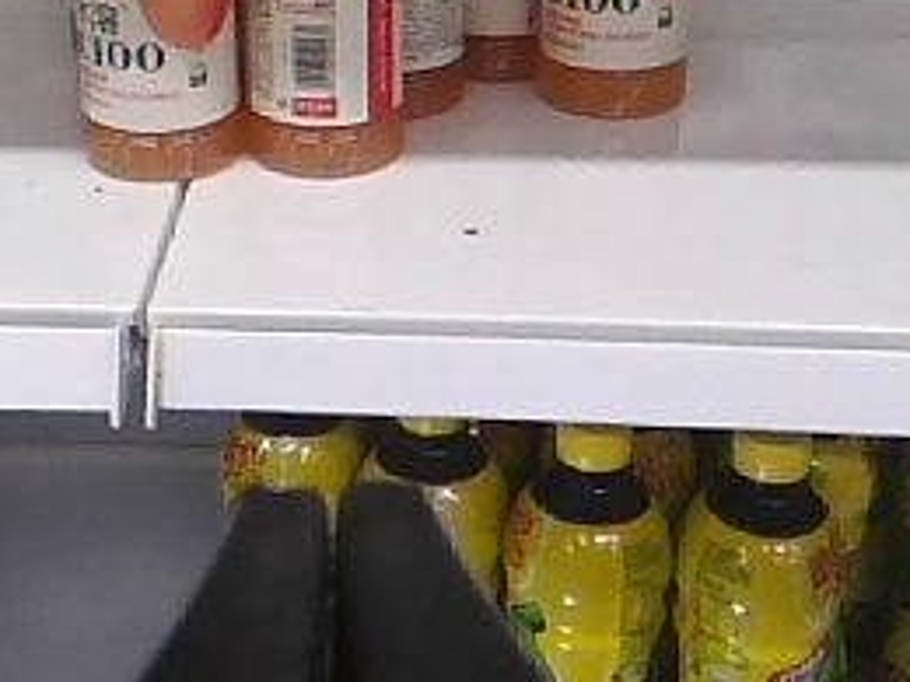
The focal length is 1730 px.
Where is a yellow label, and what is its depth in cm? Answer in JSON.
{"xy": [754, 592], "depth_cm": 67.6}
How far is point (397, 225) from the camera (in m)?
0.641
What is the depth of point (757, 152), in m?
0.692
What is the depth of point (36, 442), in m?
1.016
